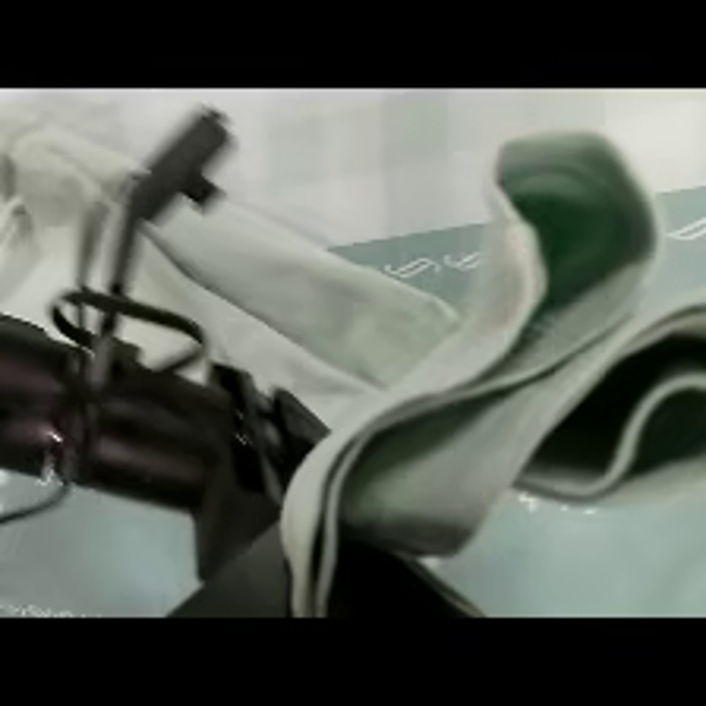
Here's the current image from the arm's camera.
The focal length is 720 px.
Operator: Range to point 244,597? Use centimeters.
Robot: 13.8 cm or so.
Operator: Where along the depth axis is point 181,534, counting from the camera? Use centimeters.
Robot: I'd say 48.8 cm.
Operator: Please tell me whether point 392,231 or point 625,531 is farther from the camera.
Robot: Point 392,231, I'd say.
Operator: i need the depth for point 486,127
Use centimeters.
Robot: Point 486,127 sits about 38.7 cm away.
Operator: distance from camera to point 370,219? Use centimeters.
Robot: Point 370,219 sits about 42.3 cm away.
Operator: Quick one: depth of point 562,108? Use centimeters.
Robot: About 36.9 cm.
